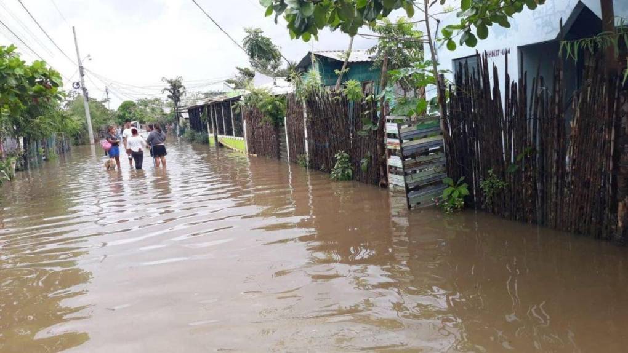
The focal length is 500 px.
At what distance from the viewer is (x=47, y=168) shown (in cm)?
2116

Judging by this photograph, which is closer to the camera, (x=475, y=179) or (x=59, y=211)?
(x=475, y=179)

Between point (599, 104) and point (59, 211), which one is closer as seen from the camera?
point (599, 104)

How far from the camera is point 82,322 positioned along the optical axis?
416 centimetres

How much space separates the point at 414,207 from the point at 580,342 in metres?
4.09

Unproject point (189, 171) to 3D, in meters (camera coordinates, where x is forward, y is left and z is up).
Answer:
(15.50, 3.87, 0.16)

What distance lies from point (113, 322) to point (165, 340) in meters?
0.67

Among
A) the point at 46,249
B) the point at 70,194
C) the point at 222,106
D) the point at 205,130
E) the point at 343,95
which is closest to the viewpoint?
the point at 46,249

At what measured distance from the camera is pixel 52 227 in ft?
26.5

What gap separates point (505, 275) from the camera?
4.57 meters

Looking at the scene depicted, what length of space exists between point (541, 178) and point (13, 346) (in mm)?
5477

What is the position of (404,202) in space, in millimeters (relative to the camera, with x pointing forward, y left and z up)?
(7938, -1451, -408)

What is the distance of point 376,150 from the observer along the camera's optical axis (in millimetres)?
9258

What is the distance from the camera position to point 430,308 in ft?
13.1

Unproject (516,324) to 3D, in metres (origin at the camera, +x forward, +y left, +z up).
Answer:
(3.59, -1.47, -1.07)

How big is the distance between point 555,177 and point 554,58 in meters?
3.48

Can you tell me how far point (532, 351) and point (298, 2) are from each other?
9.36ft

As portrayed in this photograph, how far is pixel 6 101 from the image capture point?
970 cm

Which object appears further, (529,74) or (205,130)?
(205,130)

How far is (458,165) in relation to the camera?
277 inches

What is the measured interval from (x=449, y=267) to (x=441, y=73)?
3.53m

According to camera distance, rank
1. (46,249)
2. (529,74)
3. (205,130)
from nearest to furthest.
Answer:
(46,249) → (529,74) → (205,130)

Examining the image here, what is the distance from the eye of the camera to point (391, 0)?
377 cm
